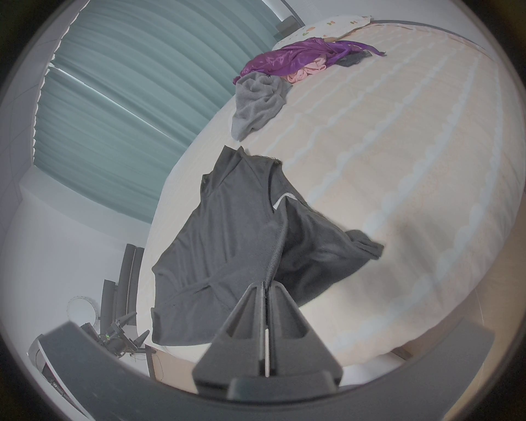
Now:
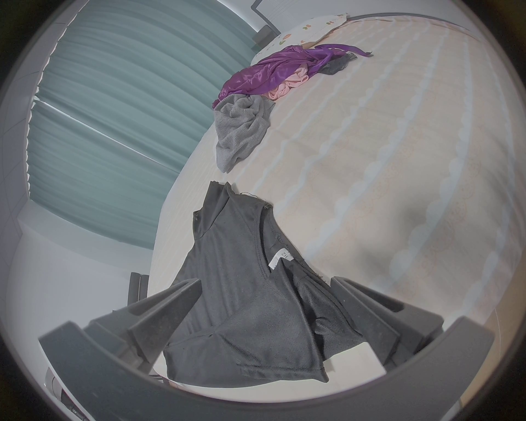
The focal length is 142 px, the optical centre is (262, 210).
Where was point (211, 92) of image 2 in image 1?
[227, 73]
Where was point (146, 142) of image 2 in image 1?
[158, 114]
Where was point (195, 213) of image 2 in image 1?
[204, 176]
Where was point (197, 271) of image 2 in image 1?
[200, 226]
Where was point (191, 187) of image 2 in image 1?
[200, 157]
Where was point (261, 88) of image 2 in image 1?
[281, 71]
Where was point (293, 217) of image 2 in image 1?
[300, 170]
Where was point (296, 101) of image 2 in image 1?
[312, 85]
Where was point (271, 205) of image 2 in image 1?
[281, 162]
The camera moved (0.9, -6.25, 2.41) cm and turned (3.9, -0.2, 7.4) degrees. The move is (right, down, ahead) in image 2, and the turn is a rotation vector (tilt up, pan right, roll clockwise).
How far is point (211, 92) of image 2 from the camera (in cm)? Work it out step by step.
Same point in image 1: (227, 73)
Lens distortion: too large to triangulate
Depth ≈ 108.5 cm
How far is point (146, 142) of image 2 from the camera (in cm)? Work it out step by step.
Same point in image 1: (158, 114)
Lens distortion: too large to triangulate
Depth ≈ 111.7 cm
